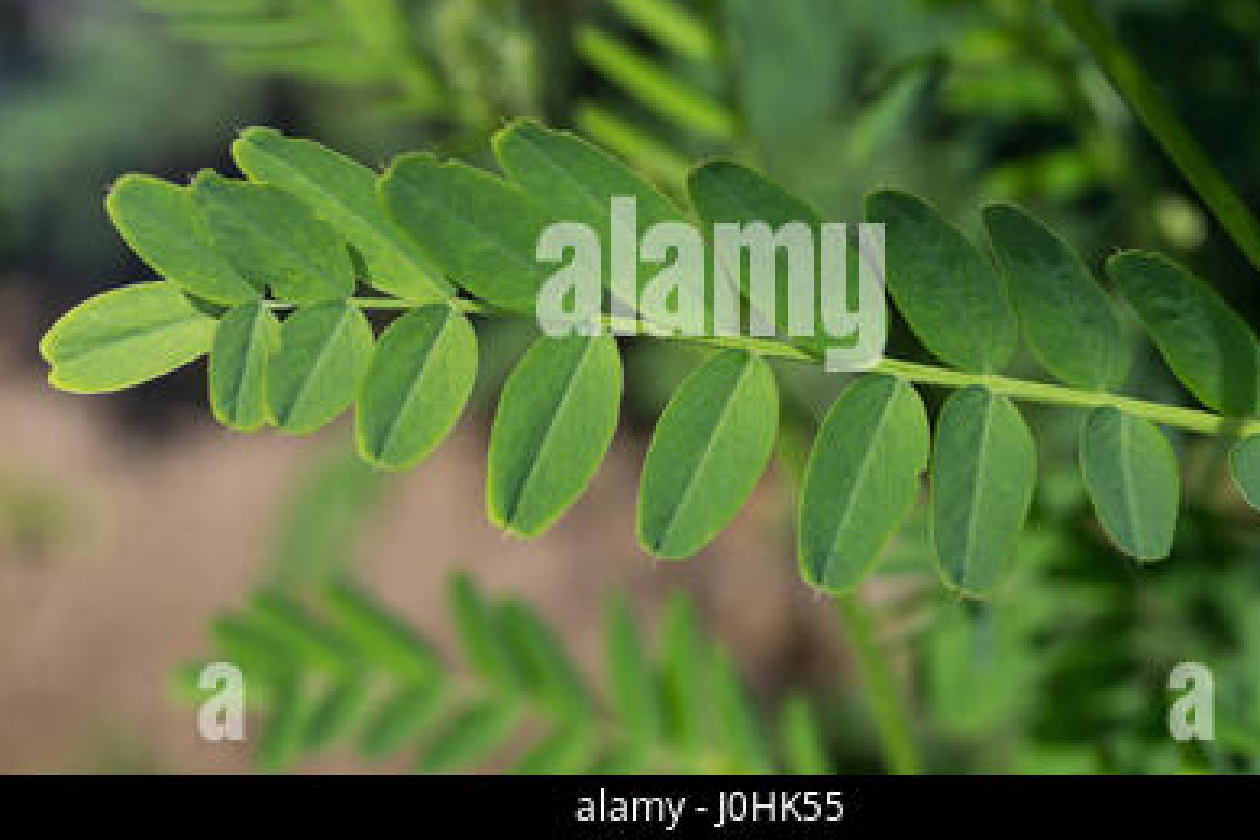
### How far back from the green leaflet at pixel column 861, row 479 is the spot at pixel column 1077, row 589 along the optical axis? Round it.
5 inches

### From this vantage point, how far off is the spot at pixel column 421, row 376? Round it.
10 inches

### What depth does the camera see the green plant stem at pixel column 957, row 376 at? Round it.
10 inches

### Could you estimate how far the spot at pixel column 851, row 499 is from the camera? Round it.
10 inches

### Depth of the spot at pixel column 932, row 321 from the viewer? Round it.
10 inches

